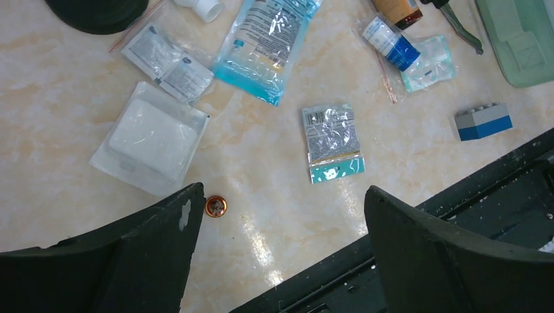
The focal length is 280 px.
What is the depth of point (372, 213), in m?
0.133
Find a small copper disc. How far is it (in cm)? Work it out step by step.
Pixel: (216, 206)
Endpoints: (215, 195), (215, 217)
Size in pixels = 217 - 195 = 22 px
Actual size ~ 2.6 cm
Distance from the camera = focal length * actual size / size in pixels = 280 * 2.6 / 22 = 33.1 cm
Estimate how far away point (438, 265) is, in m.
0.077
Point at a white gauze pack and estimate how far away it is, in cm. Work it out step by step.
Pixel: (151, 137)
Endpoints: (130, 183), (174, 98)
Size in pixels = sqrt((174 - 130)**2 + (183 - 98)**2) = 96 px
Actual size ~ 11.1 cm
Distance from the camera = focal length * actual size / size in pixels = 280 * 11.1 / 96 = 32.4 cm
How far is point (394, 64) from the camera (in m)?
0.390
